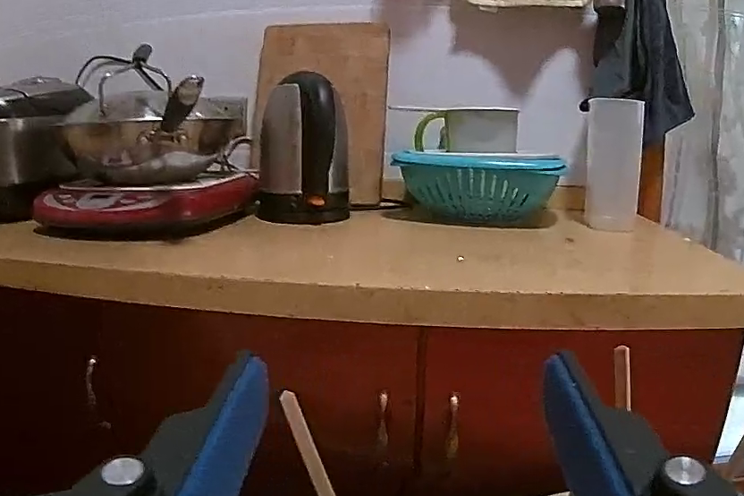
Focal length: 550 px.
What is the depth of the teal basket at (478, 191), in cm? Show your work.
Actual size ≈ 22.7 cm
Opposite edges: (405, 185), (550, 192)
Size in pixels = √((550 − 405)² + (192 − 185)²) = 145 px
Depth = focal length × actual size ÷ size in pixels = 550 × 22.7 ÷ 145 = 86.1 cm
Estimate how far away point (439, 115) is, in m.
0.911
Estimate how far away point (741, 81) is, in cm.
123.8
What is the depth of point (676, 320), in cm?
50.7
